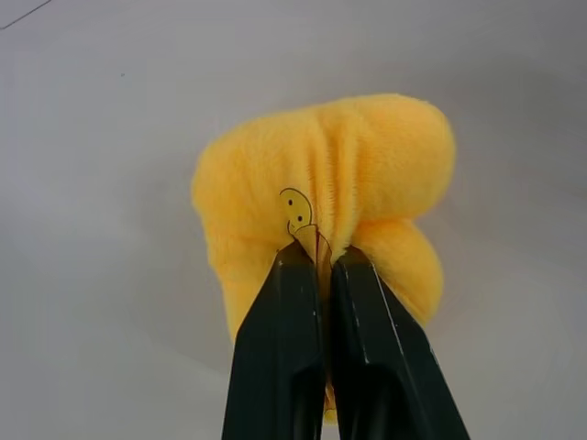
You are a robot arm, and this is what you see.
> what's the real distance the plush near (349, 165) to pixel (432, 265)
3.6 cm
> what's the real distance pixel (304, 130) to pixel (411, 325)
5.2 cm
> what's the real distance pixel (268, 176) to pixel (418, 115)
4.1 cm
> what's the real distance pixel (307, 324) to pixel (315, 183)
3.7 cm
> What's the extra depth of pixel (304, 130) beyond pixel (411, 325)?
2.6 cm
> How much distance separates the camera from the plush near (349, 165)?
8.8 cm
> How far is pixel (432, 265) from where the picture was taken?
9.7 cm
